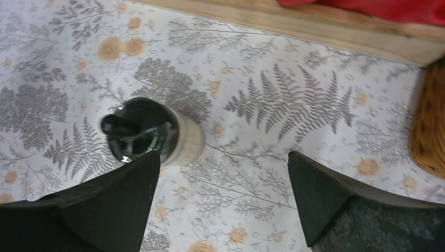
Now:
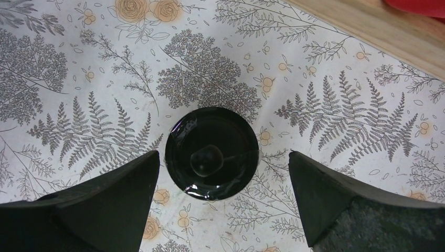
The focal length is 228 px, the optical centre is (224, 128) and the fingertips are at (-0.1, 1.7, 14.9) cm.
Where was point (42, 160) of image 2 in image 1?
[53, 176]
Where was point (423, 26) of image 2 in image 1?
[315, 12]
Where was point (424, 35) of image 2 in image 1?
[318, 19]
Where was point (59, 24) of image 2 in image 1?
[62, 73]
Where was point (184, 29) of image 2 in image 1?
[147, 58]
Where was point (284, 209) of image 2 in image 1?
[244, 191]
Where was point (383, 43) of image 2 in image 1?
[302, 34]
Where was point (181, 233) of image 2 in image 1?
[159, 223]
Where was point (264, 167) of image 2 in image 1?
[221, 156]
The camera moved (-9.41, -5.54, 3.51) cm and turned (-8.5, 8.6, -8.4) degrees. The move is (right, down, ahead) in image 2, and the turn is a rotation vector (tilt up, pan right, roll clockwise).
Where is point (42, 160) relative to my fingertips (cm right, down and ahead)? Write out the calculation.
Match in image 1: (53, 176)
Lens distortion: small
With the camera's turn undone = (53, 176) rotated by (8.5, -8.6, 8.4) degrees = (-8, 115)
Shift in x = -8 - 42 = -50 px
Pixels from centre = -8 - 224 = -232 px
Depth = (focal length * move right - pixels from centre * move ahead) / shift = (228 * (-9.41) - (-232) * 3.51) / (-50) = (-2145.48 - (-814.32)) / (-50) = -1331.16 / (-50) = 26.6 cm
Right of the camera ≈ -21.5 cm
Down from the camera ≈ 3.8 cm
Offset = (right, down, depth) - fingertips = (-21.5, 3.8, 26.6) - (-0.1, 1.7, 14.9) = (-21.4, 2.1, 11.7) cm
Between the fingers? no
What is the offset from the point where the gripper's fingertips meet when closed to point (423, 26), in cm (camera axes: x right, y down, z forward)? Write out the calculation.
Match in image 1: (315, 12)
Lens distortion: small
With the camera's turn undone = (315, 12) rotated by (8.5, -8.6, 8.4) degrees = (302, -13)
Shift in x = 302 - 423 = -121 px
Pixels from centre = 302 - 224 = 78 px
Depth = (focal length * move right - pixels from centre * move ahead) / shift = (228 * (-9.41) - 78 * 3.51) / (-121) = (-2145.48 - 273.78) / (-121) = -2419.26 / (-121) = 20.0 cm
Right of the camera ≈ 17.6 cm
Down from the camera ≈ -9.1 cm
Offset = (right, down, depth) - fingertips = (17.6, -9.1, 20.0) - (-0.1, 1.7, 14.9) = (17.7, -10.8, 5.1) cm
Between the fingers? no
